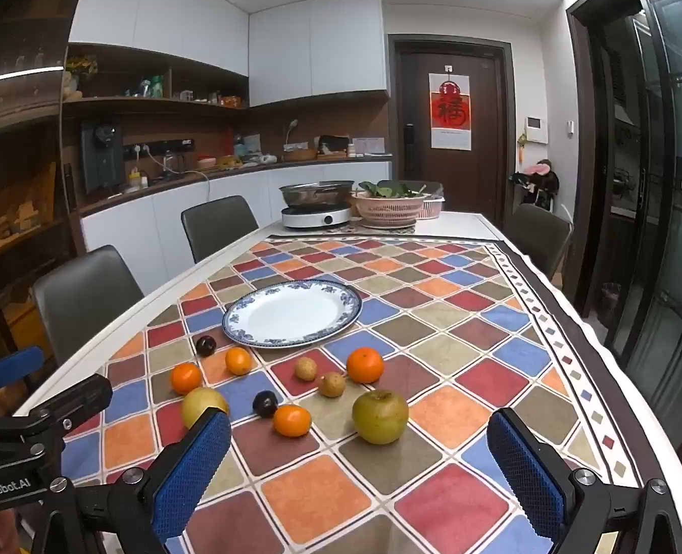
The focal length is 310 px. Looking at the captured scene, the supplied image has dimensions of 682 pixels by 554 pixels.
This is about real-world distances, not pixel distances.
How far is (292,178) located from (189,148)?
788 millimetres

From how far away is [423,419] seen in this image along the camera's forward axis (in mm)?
265

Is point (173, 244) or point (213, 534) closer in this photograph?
point (213, 534)

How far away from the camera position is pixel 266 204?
220.1 cm

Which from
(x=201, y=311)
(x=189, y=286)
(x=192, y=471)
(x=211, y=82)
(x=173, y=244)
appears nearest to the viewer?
(x=192, y=471)

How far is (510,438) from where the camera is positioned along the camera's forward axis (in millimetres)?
78

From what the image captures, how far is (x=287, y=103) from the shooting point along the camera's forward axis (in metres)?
2.059

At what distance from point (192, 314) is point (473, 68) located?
105.70 inches

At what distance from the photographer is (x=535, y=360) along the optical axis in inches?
12.85

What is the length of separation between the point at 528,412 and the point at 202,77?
7.769ft

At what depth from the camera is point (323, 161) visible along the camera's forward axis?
2119 mm

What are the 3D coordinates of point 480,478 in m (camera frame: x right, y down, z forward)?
(0.112, 0.160, 0.194)

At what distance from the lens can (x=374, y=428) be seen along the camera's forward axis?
22.6 centimetres

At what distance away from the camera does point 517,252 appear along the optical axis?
739 millimetres

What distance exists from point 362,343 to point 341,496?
219 millimetres

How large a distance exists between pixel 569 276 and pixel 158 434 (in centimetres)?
222.1

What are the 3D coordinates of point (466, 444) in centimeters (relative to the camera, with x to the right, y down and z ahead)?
(11.1, 14.5, 23.0)

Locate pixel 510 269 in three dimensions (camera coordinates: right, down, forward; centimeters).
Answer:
(37.5, -2.6, 62.3)

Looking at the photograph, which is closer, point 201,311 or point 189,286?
point 201,311

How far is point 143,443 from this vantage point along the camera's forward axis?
0.793 ft

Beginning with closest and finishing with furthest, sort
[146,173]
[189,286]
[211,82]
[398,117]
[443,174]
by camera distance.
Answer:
[189,286] < [146,173] < [211,82] < [398,117] < [443,174]

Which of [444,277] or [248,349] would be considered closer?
[248,349]

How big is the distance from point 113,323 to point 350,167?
1877 millimetres
